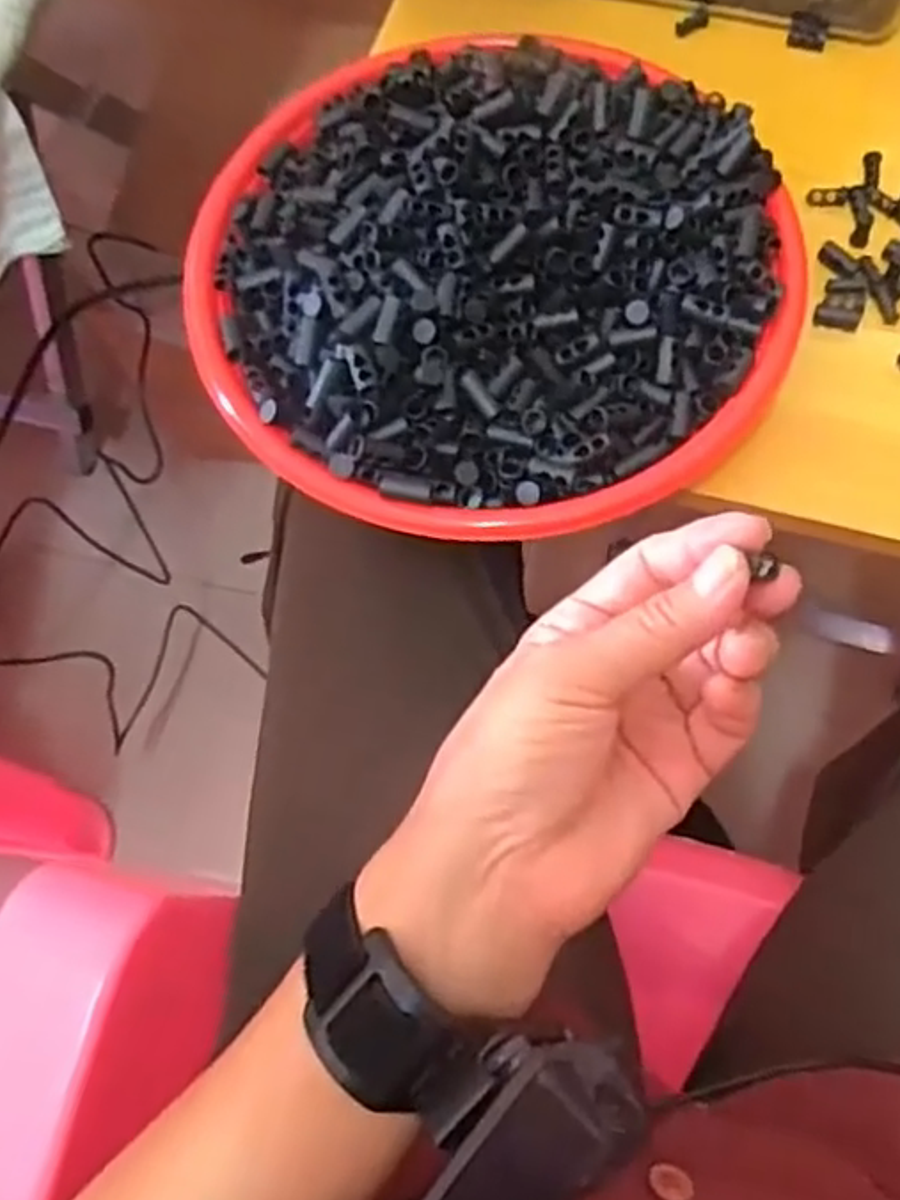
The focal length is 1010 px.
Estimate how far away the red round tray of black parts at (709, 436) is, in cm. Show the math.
Endpoints: (181, 285), (806, 285)
Real size ~ 24.4 cm
Size in pixels = 806 - 181 = 625 px
Distance from the camera = focal length * real size / size in pixels = 1010 * 24.4 / 625 = 39.4 cm
